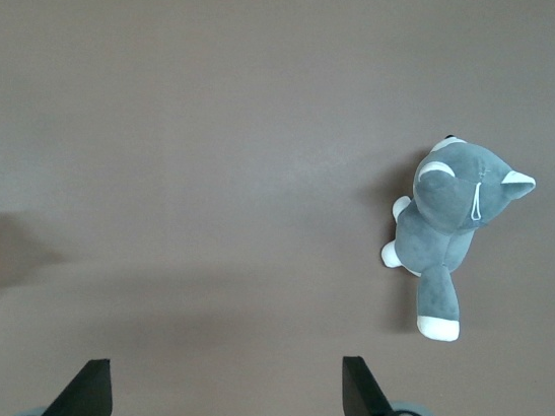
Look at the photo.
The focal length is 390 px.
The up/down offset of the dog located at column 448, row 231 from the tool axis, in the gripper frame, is 6 millimetres up.
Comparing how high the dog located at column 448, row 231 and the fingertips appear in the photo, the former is higher.
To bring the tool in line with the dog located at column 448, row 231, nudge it right.
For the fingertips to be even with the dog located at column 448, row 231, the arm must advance 345 millimetres.
